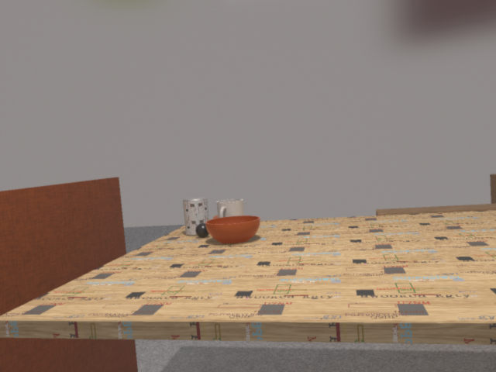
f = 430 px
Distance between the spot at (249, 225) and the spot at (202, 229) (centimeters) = 18.1
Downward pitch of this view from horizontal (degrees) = 4
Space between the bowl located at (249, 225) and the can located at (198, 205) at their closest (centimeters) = 8.3
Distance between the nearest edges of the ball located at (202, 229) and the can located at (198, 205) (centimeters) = 1.8
